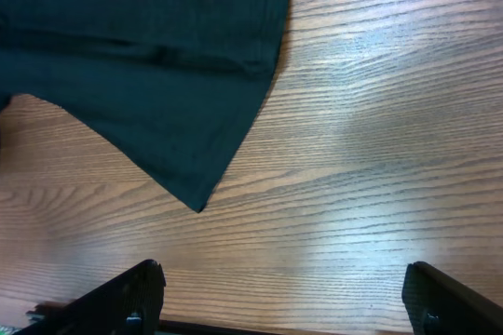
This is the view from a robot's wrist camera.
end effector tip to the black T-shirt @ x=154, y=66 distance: 28.7 cm
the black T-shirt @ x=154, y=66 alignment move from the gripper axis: 13.5 cm left, 3.6 cm up
